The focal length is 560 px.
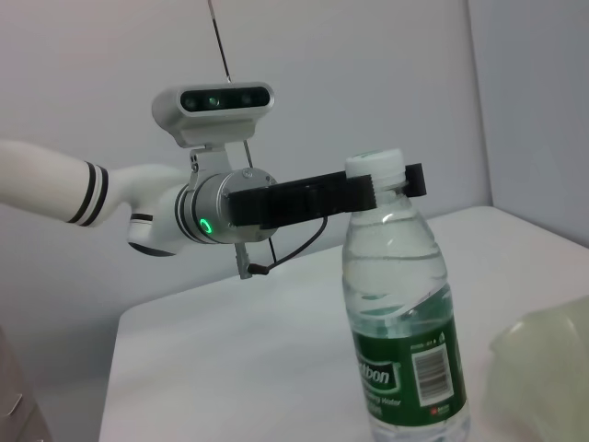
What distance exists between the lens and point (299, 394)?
0.537 meters

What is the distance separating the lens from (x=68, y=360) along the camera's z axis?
0.820 metres

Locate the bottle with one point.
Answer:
[404,313]

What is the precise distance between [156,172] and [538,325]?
34.8 cm

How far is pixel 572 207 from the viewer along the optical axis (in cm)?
71.2

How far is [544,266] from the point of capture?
672mm

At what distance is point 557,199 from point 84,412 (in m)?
0.744

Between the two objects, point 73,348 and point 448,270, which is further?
point 73,348

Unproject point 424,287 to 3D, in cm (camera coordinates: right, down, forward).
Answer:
(7.2, 3.8, 32.7)

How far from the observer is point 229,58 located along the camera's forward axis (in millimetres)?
767

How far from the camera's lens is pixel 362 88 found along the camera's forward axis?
81.6cm

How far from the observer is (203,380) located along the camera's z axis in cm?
59.3

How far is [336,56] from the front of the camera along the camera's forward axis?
0.796 m

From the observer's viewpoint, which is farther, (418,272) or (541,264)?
(541,264)

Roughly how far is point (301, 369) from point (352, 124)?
0.398m

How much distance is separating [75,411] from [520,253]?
2.227 ft

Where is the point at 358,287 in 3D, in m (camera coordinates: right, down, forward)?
(0.035, 0.040, 0.339)
